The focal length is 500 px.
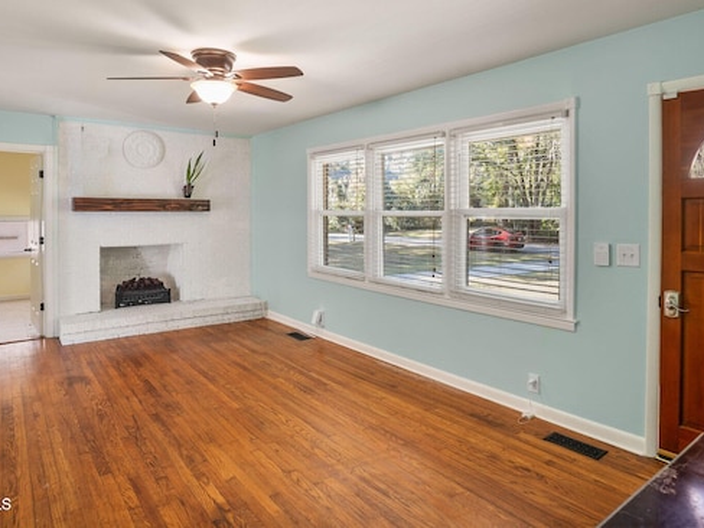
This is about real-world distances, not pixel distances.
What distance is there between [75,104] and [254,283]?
10.1 ft

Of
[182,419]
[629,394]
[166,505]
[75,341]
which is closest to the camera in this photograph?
[166,505]

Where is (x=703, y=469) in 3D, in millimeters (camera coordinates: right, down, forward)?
(914, 535, 1264)

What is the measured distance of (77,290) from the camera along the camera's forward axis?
600 cm

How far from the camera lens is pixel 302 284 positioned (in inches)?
238

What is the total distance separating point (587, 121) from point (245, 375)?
333cm

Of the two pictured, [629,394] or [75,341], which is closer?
[629,394]

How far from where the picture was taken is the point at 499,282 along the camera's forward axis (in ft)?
12.2

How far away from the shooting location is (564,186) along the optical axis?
324 cm

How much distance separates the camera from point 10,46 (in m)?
3.39

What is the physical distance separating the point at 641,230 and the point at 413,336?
2149 mm

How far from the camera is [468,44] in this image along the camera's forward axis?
3145mm

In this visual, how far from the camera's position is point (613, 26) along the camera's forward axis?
2.80 meters

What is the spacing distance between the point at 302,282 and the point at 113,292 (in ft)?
8.52

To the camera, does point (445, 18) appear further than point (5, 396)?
No

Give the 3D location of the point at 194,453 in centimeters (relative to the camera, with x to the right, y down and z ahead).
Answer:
(-92, 111, 298)

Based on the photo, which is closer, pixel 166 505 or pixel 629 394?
pixel 166 505

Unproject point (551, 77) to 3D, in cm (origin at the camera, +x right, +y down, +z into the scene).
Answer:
(132, -124, 326)

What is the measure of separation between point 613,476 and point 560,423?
67cm

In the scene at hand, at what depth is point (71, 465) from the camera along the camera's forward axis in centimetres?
285

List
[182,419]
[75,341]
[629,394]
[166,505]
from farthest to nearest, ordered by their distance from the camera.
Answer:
[75,341] > [182,419] > [629,394] > [166,505]

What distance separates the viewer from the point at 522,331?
11.5 feet

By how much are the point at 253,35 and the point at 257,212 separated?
4028mm
